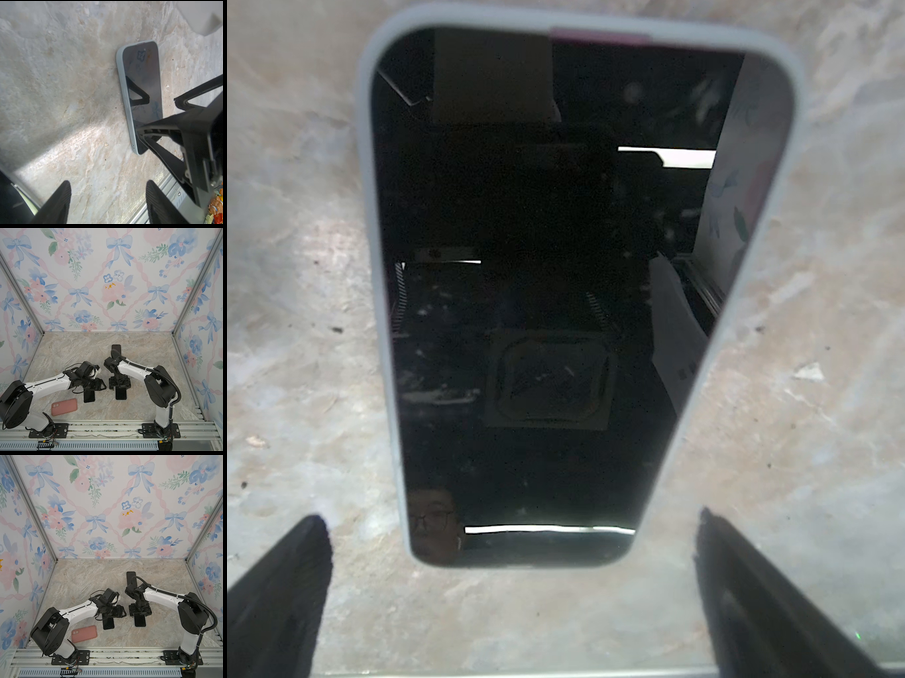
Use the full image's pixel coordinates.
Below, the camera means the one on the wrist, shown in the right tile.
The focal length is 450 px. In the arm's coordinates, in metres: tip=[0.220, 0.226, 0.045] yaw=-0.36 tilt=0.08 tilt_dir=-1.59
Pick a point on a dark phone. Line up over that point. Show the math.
Dark phone: at (563, 303)
Spot straight below the gripper: (505, 414)
Gap right in the picture ≈ 0.014 m
Gap up in the picture ≈ 0.034 m
Picture right, in the arm's axes = (cos(yaw), sin(yaw)) = (cos(-0.36), sin(-0.36)) = (0.936, -0.352)
Picture up, in the arm's axes = (-sin(yaw), cos(yaw)) = (0.352, 0.936)
Move = gap right × picture right + gap up × picture up = 0.014 × (0.936, -0.352) + 0.034 × (0.352, 0.936) = (0.025, 0.027) m
New position = tip + move = (0.220, 0.226) + (0.025, 0.027) = (0.245, 0.253) m
Length of the move = √(0.025² + 0.027²) = 0.037 m
Lined up already (within 0.02 m)? 0.037 ≥ 0.02, so no
